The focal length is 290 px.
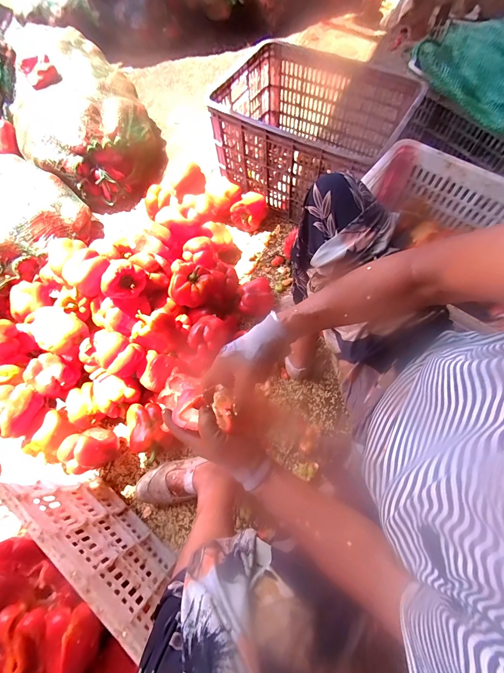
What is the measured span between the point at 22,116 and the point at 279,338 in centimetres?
127.9

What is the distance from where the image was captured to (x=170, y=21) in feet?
4.392

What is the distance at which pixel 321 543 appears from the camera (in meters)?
0.340

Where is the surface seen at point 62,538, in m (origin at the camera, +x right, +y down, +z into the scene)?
(-0.284, 0.303, 0.431)

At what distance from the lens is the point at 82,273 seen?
2.361ft

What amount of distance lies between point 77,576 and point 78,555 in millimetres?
44

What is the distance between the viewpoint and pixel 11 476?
73.2 centimetres

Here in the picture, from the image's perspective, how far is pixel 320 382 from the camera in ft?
2.600

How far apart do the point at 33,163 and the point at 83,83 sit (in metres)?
0.356

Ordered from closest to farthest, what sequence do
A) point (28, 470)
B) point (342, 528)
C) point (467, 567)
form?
point (467, 567) → point (342, 528) → point (28, 470)

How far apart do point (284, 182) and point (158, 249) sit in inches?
17.28

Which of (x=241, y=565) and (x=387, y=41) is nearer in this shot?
(x=241, y=565)

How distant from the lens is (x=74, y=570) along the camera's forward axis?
38.8 cm

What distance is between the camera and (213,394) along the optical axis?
0.434 m

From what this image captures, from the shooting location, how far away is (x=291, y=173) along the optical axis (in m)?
0.847

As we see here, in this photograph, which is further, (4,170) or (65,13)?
(65,13)

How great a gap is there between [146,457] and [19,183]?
0.940 metres

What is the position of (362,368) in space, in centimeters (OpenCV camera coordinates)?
(18.8, 5.5, 49.4)

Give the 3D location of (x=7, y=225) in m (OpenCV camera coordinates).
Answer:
(-0.714, -0.322, 0.862)

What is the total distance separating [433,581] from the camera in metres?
0.229

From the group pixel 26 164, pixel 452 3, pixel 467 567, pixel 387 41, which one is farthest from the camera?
pixel 387 41

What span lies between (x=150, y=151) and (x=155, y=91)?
57.7 cm
